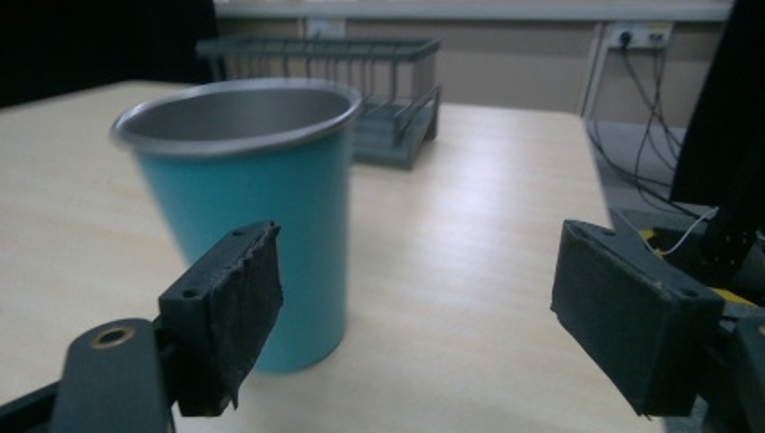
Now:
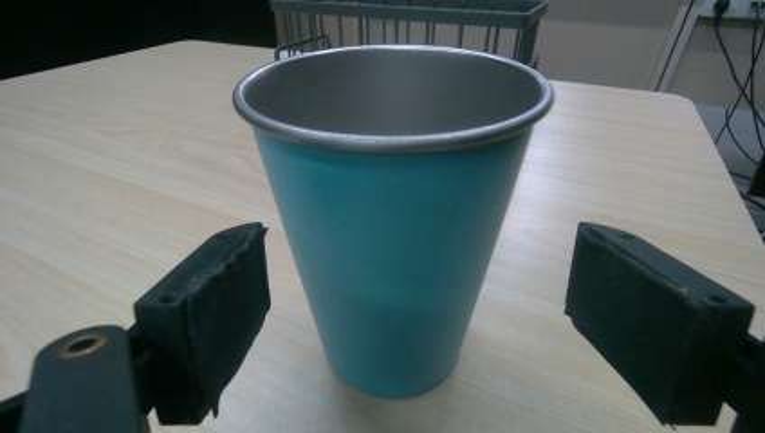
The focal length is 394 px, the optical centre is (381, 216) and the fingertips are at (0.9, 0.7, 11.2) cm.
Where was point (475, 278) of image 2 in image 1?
[340, 264]
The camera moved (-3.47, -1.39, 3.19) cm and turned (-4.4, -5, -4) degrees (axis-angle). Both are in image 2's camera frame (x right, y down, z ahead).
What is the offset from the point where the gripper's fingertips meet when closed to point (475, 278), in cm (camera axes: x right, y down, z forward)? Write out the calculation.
Match in image 1: (340, 264)
Lens distortion: small
Without the rotation = (340, 264) rotated by (4.4, 5, 4) degrees = (373, 232)
Parallax in x = 373 - 475 = -102 px
Pixels from centre = 373 - 381 = -8 px
Depth = (focal length * move right - pixels from centre * move ahead) / parallax = (394 * (-3.47) - (-8) * 3.19) / (-102) = (-1367.18 - (-25.52)) / (-102) = -1341.66 / (-102) = 13.2 cm
Right of the camera = (x - centre x) * depth / focal length = (475 - 381) * 13.2 / 394 = 3.1 cm
Down from the camera = (y - centre y) * depth / focal length = (278 - 216) * 13.2 / 394 = 2.1 cm
From the fingertips = (right, down, depth) - fingertips = (3.1, 2.1, 13.2) - (0.9, 0.7, 11.2) = (2.2, 1.4, 2.0) cm
Would the fingertips close on that exact spot? no
